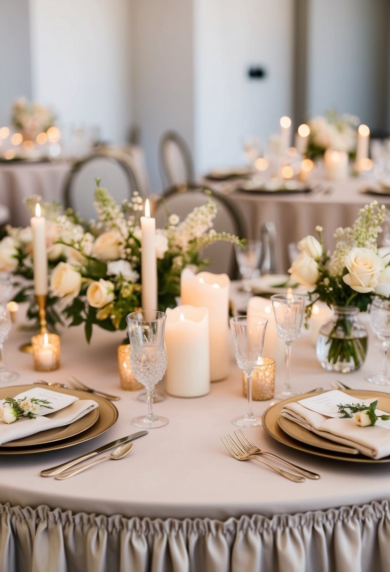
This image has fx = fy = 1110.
Tell me which of the glass bud vase at (342, 341) and the silver spoon at (113, 456) is more distant from the lens. Use a full sentence.

Between the silver spoon at (113, 456) and the glass bud vase at (342, 341), the one that lies farther from the camera is the glass bud vase.

Is the white pillar candle at (217, 313) farther from the camera than the silver dinner knife at (91, 453), or is it the other way around? Use a full sentence.

Of the white pillar candle at (217, 313) and the silver dinner knife at (91, 453), the more distant from the viewpoint is the white pillar candle.

depth of the clear stemmed glass at (148, 358)
Report lengths in metres. Use a full sentence.

Relative to the camera, the clear stemmed glass at (148, 358) sits at a depth of 1.71 m.

Estimate the true distance between the silver spoon at (113, 456) and the clear stemmed glass at (148, 358). Report lengths in metres. Use a full sentence.

The silver spoon at (113, 456) and the clear stemmed glass at (148, 358) are 0.16 m apart.

Compute the norm of the vector from the white pillar candle at (217, 313) to the glass bud vase at (342, 341). Report lengths in metres. Reply in plain English.

Straight-line distance, the white pillar candle at (217, 313) to the glass bud vase at (342, 341): 0.23 m.

